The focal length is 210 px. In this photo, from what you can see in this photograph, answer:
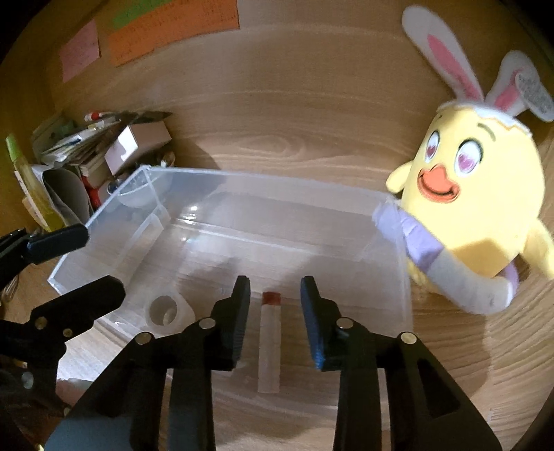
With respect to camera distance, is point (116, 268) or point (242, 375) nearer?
point (242, 375)

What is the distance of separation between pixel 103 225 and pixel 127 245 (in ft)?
0.134

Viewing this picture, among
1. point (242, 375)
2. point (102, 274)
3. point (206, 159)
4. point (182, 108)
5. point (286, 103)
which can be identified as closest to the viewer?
point (242, 375)

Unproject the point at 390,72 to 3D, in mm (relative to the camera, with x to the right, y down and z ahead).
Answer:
(121, -161, 150)

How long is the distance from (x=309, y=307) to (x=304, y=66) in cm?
22.0

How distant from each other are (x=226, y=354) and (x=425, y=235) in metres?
0.138

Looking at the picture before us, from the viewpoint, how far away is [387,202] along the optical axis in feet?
0.515

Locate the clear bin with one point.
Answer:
[277,215]

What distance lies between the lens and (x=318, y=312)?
86mm

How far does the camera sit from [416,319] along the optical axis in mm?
152

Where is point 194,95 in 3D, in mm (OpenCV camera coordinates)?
(-99, -167, 217)

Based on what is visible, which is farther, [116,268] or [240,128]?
[240,128]

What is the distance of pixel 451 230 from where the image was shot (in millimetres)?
109

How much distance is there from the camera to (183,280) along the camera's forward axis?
0.636ft

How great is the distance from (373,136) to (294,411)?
27.7cm

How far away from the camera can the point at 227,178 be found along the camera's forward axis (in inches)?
7.21

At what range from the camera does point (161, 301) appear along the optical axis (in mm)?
149

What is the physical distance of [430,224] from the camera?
0.126 m
